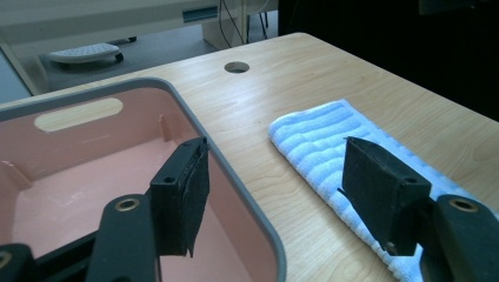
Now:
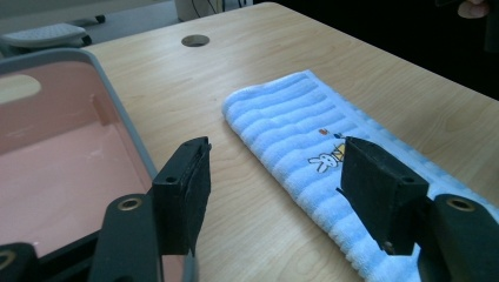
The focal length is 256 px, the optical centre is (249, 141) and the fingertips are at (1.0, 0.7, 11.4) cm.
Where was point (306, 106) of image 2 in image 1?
[343, 132]
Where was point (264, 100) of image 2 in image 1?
[306, 125]
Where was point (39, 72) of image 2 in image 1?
[124, 96]
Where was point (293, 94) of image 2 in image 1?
[331, 121]
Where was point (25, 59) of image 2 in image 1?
[116, 85]
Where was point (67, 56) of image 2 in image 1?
[147, 83]
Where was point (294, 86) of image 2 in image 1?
[332, 113]
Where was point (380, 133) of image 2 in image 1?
[412, 159]
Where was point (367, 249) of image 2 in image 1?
[409, 261]
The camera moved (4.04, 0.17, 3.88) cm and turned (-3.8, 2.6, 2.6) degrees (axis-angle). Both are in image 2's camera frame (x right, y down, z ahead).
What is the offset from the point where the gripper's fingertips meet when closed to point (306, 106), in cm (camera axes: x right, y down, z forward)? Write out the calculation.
In image 1: (343, 132)
Lens distortion: small
With the camera's turn undone = (343, 132) rotated by (3.8, -2.6, -2.6) degrees = (330, 111)
Shift in x = 330 - 306 = 24 px
Pixels from centre = 330 - 249 = 81 px
Depth = (focal length · move right - pixels from centre · move ahead) / shift = (256 · 4.04 - 81 · 3.88) / 24 = (1034.24 - 314.28) / 24 = 719.96 / 24 = 30.0 cm
Right of the camera = (x - centre x) · depth / focal length = (306 - 249) · 30.0 / 256 = 6.7 cm
Down from the camera = (y - centre y) · depth / focal length = (106 - 141) · 30.0 / 256 = -4.1 cm
Offset = (right, down, depth) - fingertips = (6.7, -4.1, 30.0) - (1.0, 0.7, 11.4) = (5.7, -4.8, 18.6) cm
Between the fingers? no
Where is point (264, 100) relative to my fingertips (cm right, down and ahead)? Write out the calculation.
In image 1: (306, 125)
Lens distortion: small
With the camera's turn undone = (306, 125) rotated by (3.8, -2.6, -2.6) degrees = (293, 106)
Shift in x = 293 - 264 = 29 px
Pixels from centre = 293 - 249 = 44 px
Depth = (focal length · move right - pixels from centre · move ahead) / shift = (256 · 4.04 - 44 · 3.88) / 29 = (1034.24 - 170.72) / 29 = 863.52 / 29 = 29.8 cm
Right of the camera = (x - centre x) · depth / focal length = (264 - 249) · 29.8 / 256 = 1.7 cm
Down from the camera = (y - centre y) · depth / focal length = (100 - 141) · 29.8 / 256 = -4.8 cm
Offset = (right, down, depth) - fingertips = (1.7, -4.8, 29.8) - (1.0, 0.7, 11.4) = (0.7, -5.5, 18.4) cm
Between the fingers? no
